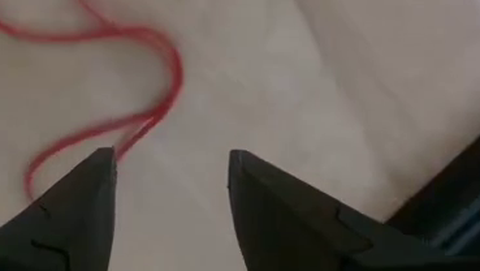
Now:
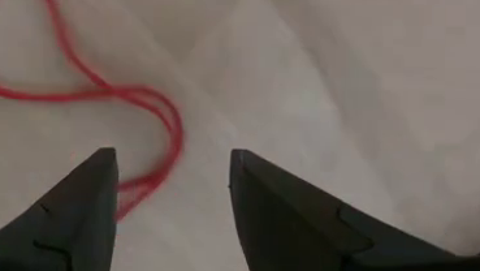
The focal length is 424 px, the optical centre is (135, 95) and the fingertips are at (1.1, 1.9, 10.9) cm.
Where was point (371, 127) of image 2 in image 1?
[346, 63]
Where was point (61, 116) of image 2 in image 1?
[71, 56]
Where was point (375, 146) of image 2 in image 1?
[349, 81]
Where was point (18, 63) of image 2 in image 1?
[31, 4]
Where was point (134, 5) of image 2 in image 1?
out of view
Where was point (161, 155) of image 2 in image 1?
[162, 91]
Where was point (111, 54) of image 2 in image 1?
out of view
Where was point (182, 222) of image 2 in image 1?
[181, 154]
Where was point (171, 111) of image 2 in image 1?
[170, 50]
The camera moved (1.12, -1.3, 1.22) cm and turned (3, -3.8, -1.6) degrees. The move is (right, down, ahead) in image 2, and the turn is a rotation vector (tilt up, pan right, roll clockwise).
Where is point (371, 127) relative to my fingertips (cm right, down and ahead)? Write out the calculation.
In image 1: (346, 63)
Lens distortion: small
Corrected for the turn = (346, 63) rotated by (-3, 3.8, 1.6) degrees = (382, 91)
Disparity in y = 91 - 127 = -36 px
Pixels from centre = 91 - 95 = -4 px
Depth = (focal length × move down - pixels from centre × move ahead) / disparity = (424 × (-1.3) - (-4) × 1.22) / (-36) = (-551.2 - (-4.88)) / (-36) = -546.32 / (-36) = 15.2 cm
Right of the camera = (x - centre x) × depth / focal length = (371 - 135) × 15.2 / 424 = 8.5 cm
Down from the camera = (y - centre y) × depth / focal length = (127 - 95) × 15.2 / 424 = 1.1 cm
From the fingertips = (right, down, depth) - fingertips = (8.5, 1.1, 15.2) - (1.1, 1.9, 10.9) = (7.4, -0.8, 4.3) cm
Between the fingers? no
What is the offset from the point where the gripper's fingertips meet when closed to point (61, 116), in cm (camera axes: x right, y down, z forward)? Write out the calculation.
In image 1: (71, 56)
Lens distortion: small
Corrected for the turn = (71, 56) rotated by (-3, 3.8, 1.6) degrees = (100, 77)
Disparity in x = 100 - 61 = 39 px
Pixels from centre = 100 - 135 = -35 px
Depth = (focal length × move right - pixels from centre × move ahead) / disparity = (424 × 1.12 - (-35) × 1.22) / 39 = (474.88 - (-42.7)) / 39 = 517.58 / 39 = 13.3 cm
Right of the camera = (x - centre x) × depth / focal length = (61 - 135) × 13.3 / 424 = -2.3 cm
Down from the camera = (y - centre y) × depth / focal length = (116 - 95) × 13.3 / 424 = 0.7 cm
From the fingertips = (right, down, depth) - fingertips = (-2.3, 0.7, 13.3) - (1.1, 1.9, 10.9) = (-3.4, -1.2, 2.4) cm
Between the fingers? no
